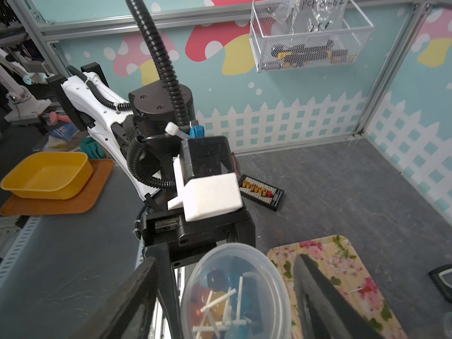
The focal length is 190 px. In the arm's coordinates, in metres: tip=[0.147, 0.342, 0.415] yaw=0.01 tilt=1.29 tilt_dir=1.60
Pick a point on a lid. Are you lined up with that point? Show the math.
Lid: pixel (236, 292)
Going straight down, the gripper lands at: (225, 281)
Offset right in the image ~ 0.006 m
Offset up in the image ~ -0.004 m
Image right, in the arm's axes = (cos(yaw), sin(yaw)) = (cos(0.01), sin(0.01)) = (1.000, 0.010)
Image up, in the arm's axes = (-sin(yaw), cos(yaw)) = (-0.010, 1.000)
Move = offset right * image right + offset up * image up = 0.006 * (1.000, 0.010) + (-0.004) * (-0.010, 1.000) = (0.006, -0.004) m
New position = tip + move = (0.147, 0.342) + (0.006, -0.004) = (0.153, 0.338) m
Length of the move = sqrt(0.006**2 + (-0.004)**2) = 0.007 m
Lined up (within 0.02 m)? 0.007 < 0.02, so yes
